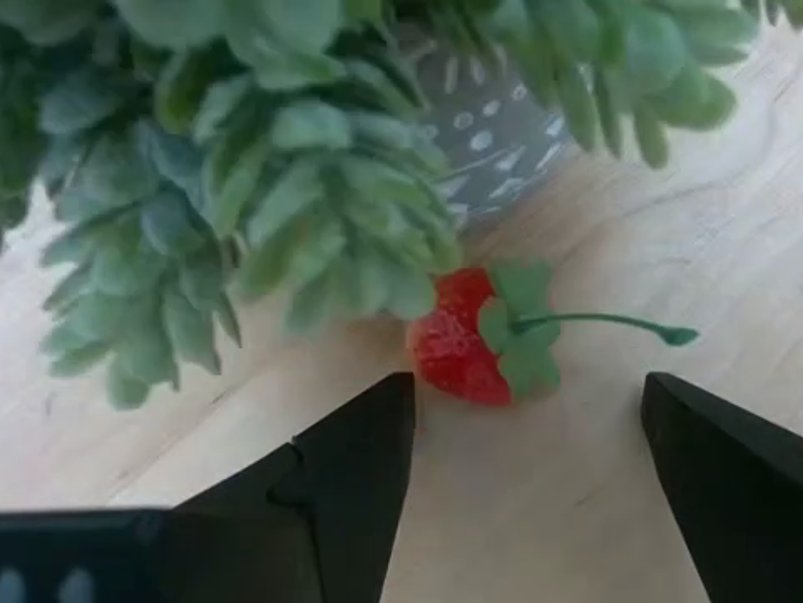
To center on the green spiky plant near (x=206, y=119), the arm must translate left.
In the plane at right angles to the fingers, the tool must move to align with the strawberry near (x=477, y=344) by 0.5in to the left and 0.4in up.
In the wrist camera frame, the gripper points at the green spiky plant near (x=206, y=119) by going up.
